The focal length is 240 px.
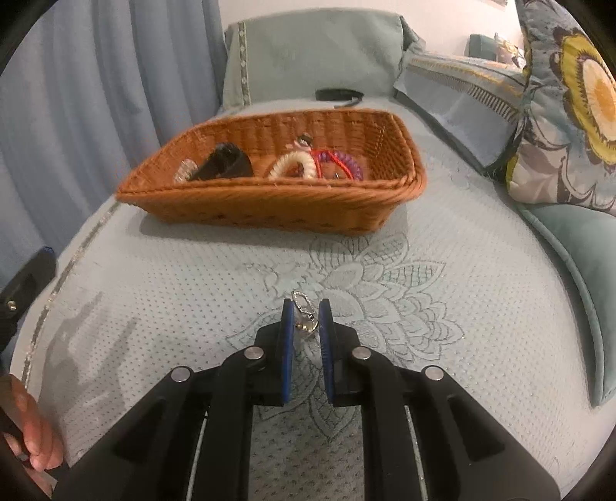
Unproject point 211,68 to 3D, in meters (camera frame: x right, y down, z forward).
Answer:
(-0.445, -0.851, 0.799)

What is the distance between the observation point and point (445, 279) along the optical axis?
0.509 feet

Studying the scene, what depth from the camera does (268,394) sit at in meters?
0.065

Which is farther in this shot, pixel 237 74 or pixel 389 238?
pixel 237 74

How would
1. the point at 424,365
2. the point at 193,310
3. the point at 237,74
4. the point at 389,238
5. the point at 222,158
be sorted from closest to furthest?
the point at 424,365 < the point at 193,310 < the point at 389,238 < the point at 222,158 < the point at 237,74

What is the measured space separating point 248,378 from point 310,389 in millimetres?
58

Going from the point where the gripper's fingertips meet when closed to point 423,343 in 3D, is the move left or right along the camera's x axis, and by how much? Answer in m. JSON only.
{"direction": "right", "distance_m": 0.070}

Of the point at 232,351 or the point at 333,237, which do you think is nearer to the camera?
the point at 232,351

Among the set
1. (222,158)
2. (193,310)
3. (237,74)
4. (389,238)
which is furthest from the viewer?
(237,74)

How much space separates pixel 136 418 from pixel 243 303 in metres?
0.114

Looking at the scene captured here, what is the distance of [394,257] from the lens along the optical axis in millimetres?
173

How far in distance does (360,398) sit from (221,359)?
9.4 centimetres

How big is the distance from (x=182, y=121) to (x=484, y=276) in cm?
92.2

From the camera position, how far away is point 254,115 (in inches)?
10.89

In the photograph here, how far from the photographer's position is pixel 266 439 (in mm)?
93

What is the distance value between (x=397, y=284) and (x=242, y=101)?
1.023 m

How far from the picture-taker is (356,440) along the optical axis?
0.294 feet

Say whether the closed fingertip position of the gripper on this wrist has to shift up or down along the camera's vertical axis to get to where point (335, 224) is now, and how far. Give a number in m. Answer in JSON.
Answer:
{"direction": "up", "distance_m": 0.056}

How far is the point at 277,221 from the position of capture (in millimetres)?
188

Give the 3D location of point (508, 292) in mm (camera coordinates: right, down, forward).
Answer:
(166, 35, 142)

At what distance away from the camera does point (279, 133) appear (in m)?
0.281

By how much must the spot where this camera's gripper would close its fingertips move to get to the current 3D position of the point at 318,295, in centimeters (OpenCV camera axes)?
(0.6, -0.7, 2.6)

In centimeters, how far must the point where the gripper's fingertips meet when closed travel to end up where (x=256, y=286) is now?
5.1

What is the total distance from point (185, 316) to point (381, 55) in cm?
106.2

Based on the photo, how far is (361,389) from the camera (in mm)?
67

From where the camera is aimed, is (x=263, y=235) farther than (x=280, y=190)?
Yes

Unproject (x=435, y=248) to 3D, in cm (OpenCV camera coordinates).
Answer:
(10.7, -0.2, 17.7)
